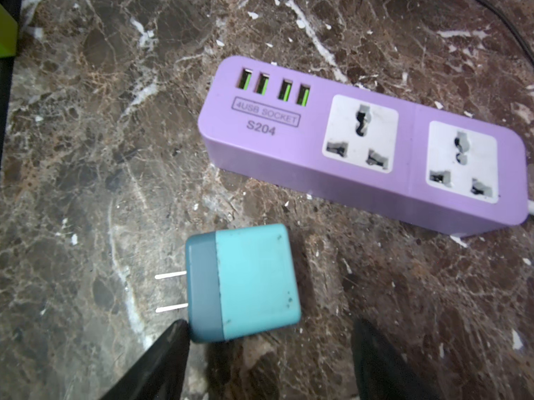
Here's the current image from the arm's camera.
Q1. How far are the gripper fingertips from the teal charger block in cm?
A1. It measures 2.1 centimeters.

